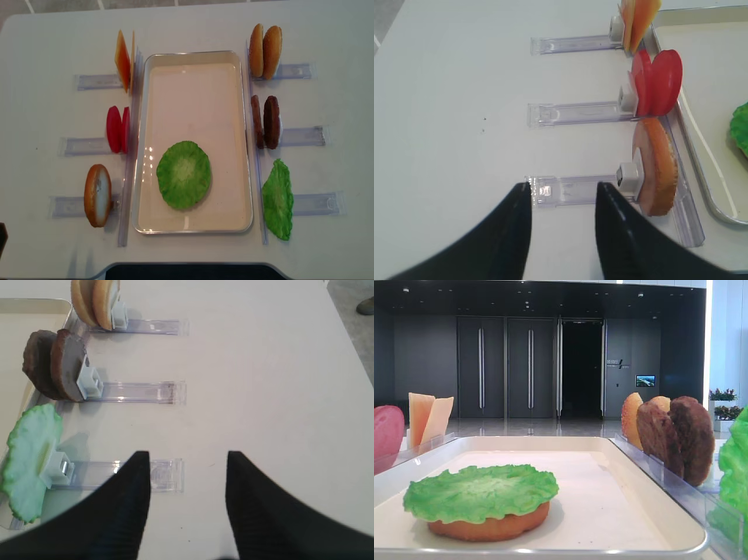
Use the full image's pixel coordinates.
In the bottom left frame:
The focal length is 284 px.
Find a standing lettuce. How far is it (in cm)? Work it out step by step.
Pixel: (29, 455)
Endpoints: (18, 519), (40, 405)
Size in pixels = √((40 − 18)² + (519 − 405)²) = 116 px
Physical size ≈ 10.1 cm
Depth = focal length × physical size ÷ size in pixels = 284 × 10.1 ÷ 116 = 24.7 cm
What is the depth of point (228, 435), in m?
0.35
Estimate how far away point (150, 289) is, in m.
0.53
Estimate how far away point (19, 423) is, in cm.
24.5
